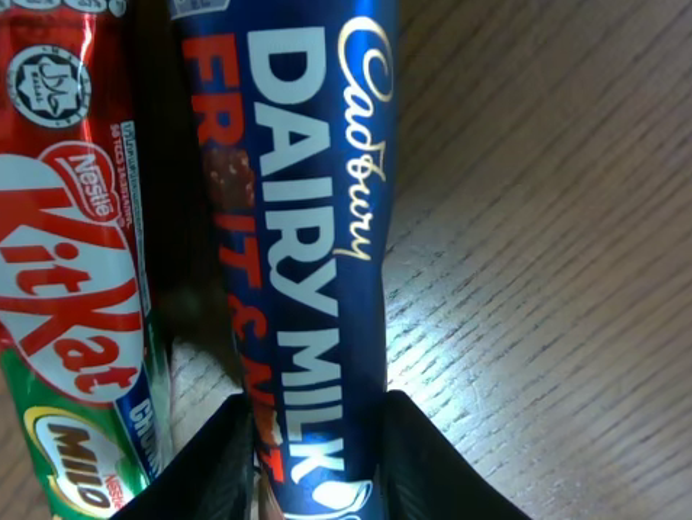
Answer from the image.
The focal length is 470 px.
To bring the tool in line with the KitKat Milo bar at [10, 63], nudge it left.
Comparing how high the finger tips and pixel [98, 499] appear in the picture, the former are higher.
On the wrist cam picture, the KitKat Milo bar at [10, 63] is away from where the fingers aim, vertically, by 6.9 cm up.
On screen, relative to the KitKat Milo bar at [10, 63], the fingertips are lower.
